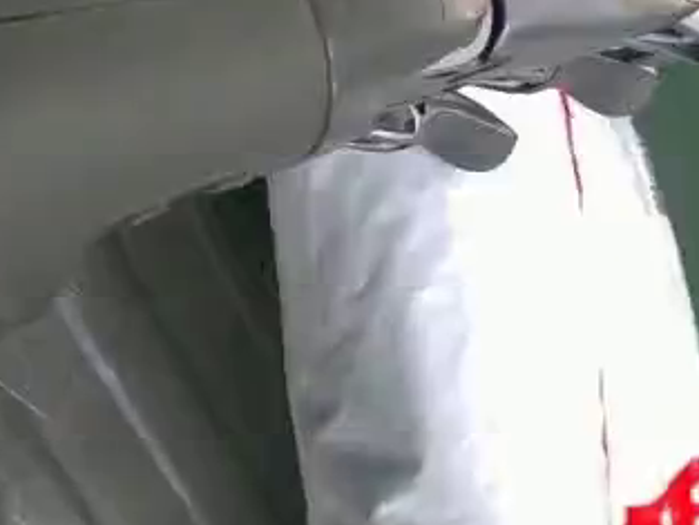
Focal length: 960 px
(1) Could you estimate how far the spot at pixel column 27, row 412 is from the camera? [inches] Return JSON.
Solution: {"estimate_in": 8.3}
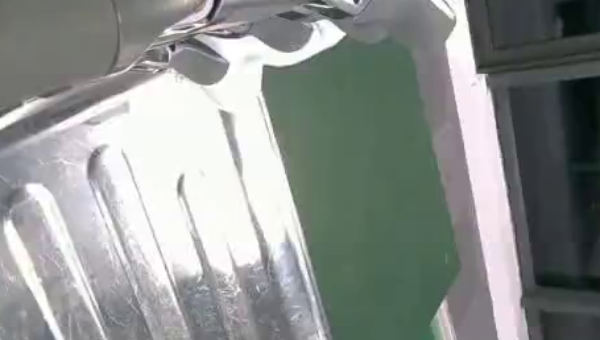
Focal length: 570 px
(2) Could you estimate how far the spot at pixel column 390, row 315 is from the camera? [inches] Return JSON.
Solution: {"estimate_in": 22.5}
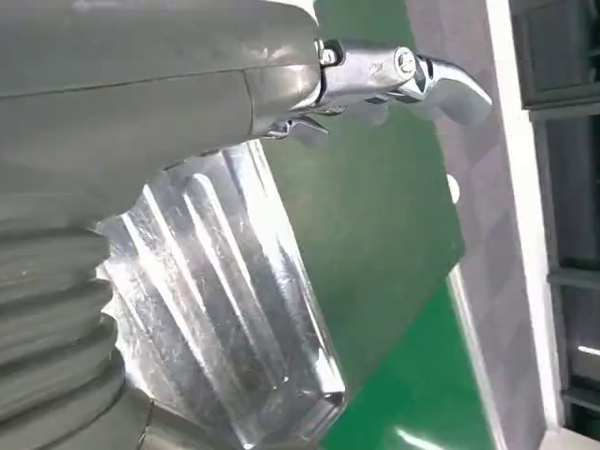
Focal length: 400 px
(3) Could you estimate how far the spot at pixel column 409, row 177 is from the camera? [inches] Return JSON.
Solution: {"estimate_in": 22.1}
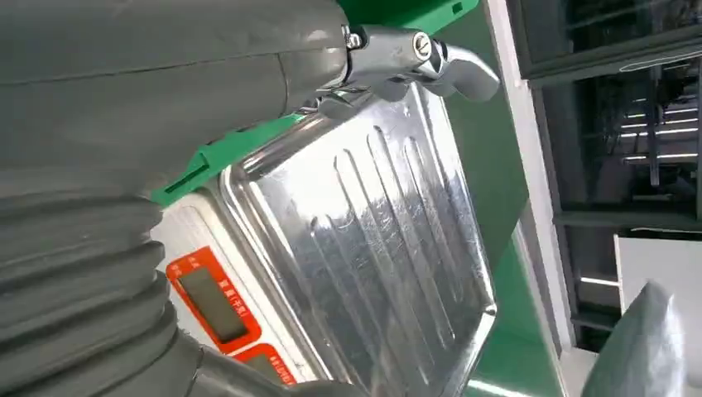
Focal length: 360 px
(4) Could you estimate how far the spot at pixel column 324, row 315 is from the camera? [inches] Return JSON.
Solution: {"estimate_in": 9.3}
